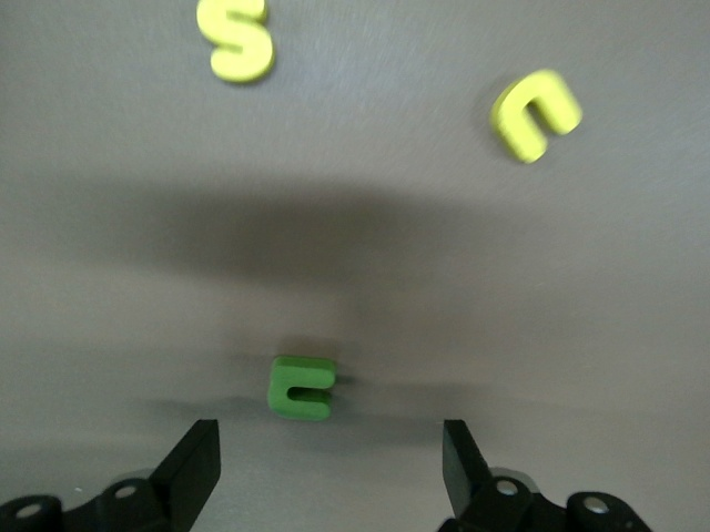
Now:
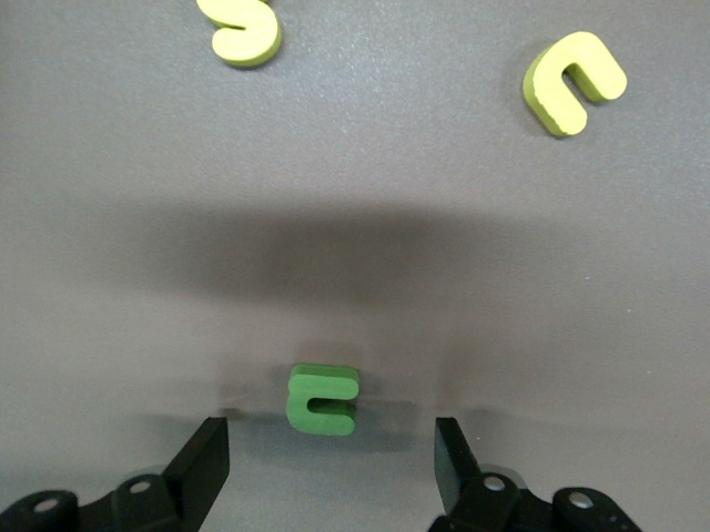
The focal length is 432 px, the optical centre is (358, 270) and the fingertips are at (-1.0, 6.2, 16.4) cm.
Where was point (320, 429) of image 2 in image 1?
[298, 415]
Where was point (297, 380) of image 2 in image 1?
[279, 371]
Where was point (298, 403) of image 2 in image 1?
[279, 392]
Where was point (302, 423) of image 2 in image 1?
[282, 410]
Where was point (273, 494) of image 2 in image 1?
[252, 473]
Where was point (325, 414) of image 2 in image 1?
[303, 401]
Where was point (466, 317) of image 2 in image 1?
[436, 304]
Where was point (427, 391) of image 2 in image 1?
[400, 374]
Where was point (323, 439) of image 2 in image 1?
[301, 423]
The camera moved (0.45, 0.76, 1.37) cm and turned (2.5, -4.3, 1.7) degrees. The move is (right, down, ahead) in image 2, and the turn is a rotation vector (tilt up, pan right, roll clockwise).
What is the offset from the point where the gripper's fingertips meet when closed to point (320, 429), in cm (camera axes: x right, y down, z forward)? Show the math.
Same point in image 1: (298, 415)
Lens distortion: small
Without the rotation = (298, 415) rotated by (-2.5, 4.3, -1.7) degrees = (335, 436)
Parallax in x = 335 - 320 = 15 px
Pixels from centre = 335 - 358 = -23 px
Depth = (focal length * move right - pixels from centre * move ahead) / parallax = (432 * 0.45 - (-23) * 1.37) / 15 = (194.4 - (-31.51)) / 15 = 225.91 / 15 = 15.1 cm
Right of the camera = (x - centre x) * depth / focal length = (320 - 358) * 15.1 / 432 = -1.3 cm
Down from the camera = (y - centre y) * depth / focal length = (429 - 270) * 15.1 / 432 = 5.6 cm
Offset = (right, down, depth) - fingertips = (-1.3, 5.6, 15.1) - (-1.0, 6.2, 16.4) = (-0.3, -0.6, -1.3) cm
Between the fingers? yes
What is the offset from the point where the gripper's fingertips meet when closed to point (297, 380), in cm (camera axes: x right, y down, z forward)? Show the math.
Same point in image 1: (279, 371)
Lens distortion: small
Without the rotation = (279, 371) rotated by (-2.5, 4.3, -1.7) degrees = (315, 392)
Parallax in x = 315 - 297 = 18 px
Pixels from centre = 315 - 358 = -43 px
Depth = (focal length * move right - pixels from centre * move ahead) / parallax = (432 * 0.45 - (-43) * 1.37) / 18 = (194.4 - (-58.91)) / 18 = 253.31 / 18 = 14.1 cm
Right of the camera = (x - centre x) * depth / focal length = (297 - 358) * 14.1 / 432 = -2.0 cm
Down from the camera = (y - centre y) * depth / focal length = (380 - 270) * 14.1 / 432 = 3.6 cm
Offset = (right, down, depth) - fingertips = (-2.0, 3.6, 14.1) - (-1.0, 6.2, 16.4) = (-1.0, -2.6, -2.3) cm
Between the fingers? no
